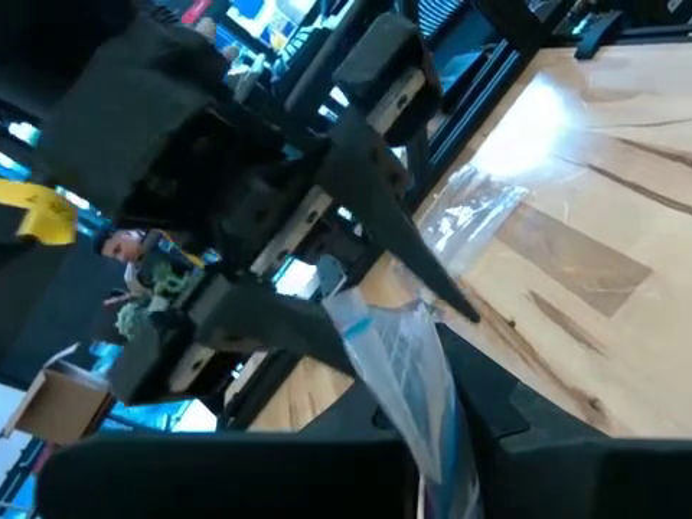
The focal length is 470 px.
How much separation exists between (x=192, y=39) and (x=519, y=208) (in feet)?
1.251

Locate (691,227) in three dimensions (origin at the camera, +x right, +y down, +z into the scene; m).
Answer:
(0.228, -0.022, 0.290)

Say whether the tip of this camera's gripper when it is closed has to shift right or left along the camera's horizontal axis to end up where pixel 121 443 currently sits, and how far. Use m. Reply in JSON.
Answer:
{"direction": "left", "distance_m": 0.035}

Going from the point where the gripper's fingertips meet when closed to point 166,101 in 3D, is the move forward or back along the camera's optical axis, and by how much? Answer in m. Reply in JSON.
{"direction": "forward", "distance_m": 0.030}

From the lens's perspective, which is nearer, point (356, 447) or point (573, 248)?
point (356, 447)

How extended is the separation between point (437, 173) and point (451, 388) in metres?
0.585

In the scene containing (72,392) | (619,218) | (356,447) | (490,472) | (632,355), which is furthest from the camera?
(72,392)

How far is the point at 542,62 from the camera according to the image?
56.1 centimetres

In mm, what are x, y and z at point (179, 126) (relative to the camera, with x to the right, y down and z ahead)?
(-48, -38, 138)

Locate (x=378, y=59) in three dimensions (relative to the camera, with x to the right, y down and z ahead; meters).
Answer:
(0.012, -0.071, 0.166)

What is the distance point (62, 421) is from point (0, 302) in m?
1.038

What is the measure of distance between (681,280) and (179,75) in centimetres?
30.2

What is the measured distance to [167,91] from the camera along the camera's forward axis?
13.8 centimetres

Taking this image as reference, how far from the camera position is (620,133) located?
38.8 cm

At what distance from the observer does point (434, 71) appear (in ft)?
0.621

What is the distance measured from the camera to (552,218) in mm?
406

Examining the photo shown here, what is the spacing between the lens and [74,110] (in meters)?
0.141

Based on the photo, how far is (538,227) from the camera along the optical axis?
1.363 feet

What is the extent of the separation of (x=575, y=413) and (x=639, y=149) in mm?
221

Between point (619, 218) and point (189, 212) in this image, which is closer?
point (189, 212)

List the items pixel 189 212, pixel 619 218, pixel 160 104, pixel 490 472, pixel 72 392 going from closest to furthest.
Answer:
pixel 490 472 → pixel 160 104 → pixel 189 212 → pixel 619 218 → pixel 72 392

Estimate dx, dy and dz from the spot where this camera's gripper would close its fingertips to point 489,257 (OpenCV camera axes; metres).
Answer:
(0.124, -0.022, 0.344)

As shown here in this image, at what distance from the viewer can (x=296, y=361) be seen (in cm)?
71.2

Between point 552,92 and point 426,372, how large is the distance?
0.528 m

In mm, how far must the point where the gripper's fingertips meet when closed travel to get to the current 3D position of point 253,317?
88

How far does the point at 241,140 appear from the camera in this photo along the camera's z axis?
0.175 metres

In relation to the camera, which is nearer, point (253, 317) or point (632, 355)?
point (253, 317)
